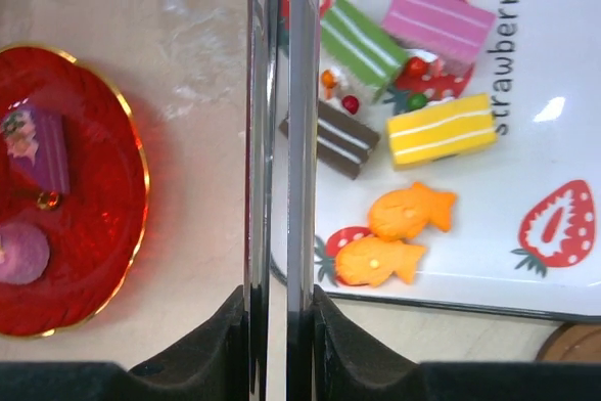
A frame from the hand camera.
Q: How far do the arm's fingertips sit from the pink sweet at [449, 28], in cm? Just the number.
A: 22.0
Q: Which way, and how far, should the hand shift sideways to be centered on the strawberry tray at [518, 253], in cm? Just the number. Count right as positive.
A: 16.5
Q: how much further does the gripper need to advance to be level with the strawberry tray
I need it in cm. Just the number.
A: 8.9
